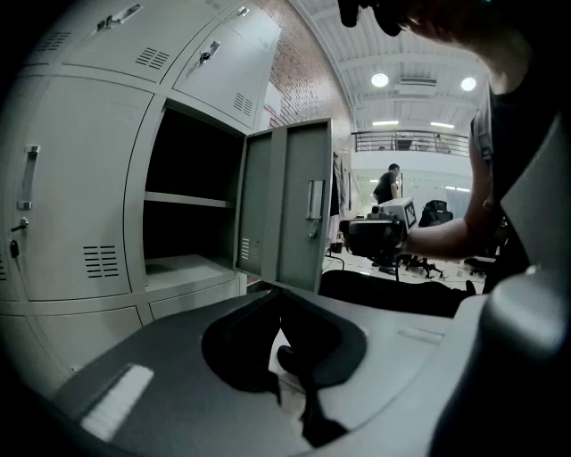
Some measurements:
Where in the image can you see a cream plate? The camera can't see the cream plate from here.
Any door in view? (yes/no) Yes.
